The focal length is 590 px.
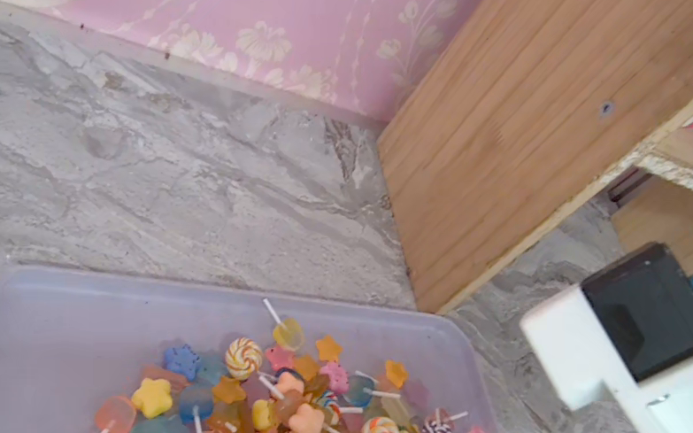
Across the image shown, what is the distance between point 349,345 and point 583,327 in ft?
0.952

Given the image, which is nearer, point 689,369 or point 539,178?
point 689,369

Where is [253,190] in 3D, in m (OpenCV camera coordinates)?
(-0.078, -0.017, 0.497)

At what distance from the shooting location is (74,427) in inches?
12.15

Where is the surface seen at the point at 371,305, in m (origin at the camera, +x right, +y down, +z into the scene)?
(0.019, 0.071, 0.495)

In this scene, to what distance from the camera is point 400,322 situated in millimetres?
492

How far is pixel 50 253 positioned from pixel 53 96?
0.427ft

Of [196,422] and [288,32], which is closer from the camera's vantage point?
[196,422]

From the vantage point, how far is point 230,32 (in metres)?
0.564

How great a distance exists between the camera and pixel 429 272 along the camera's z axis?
1.704 feet

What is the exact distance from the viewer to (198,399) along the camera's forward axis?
0.344 meters

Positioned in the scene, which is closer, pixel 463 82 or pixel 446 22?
pixel 463 82

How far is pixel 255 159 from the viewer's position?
51.8 cm

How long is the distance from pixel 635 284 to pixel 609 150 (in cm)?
24.7

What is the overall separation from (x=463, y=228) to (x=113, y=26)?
0.337m

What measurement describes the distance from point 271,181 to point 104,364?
222 mm

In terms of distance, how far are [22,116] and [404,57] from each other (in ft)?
1.194

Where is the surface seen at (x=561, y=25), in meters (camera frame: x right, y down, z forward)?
(0.149, -0.122, 0.453)

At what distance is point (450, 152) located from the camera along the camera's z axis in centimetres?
52.5

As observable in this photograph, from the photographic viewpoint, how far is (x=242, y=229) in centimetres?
46.6

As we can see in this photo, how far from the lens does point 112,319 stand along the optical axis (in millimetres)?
359

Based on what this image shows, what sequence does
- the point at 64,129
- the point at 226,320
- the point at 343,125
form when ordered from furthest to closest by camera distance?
the point at 343,125
the point at 64,129
the point at 226,320

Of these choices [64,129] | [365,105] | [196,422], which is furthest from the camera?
[365,105]
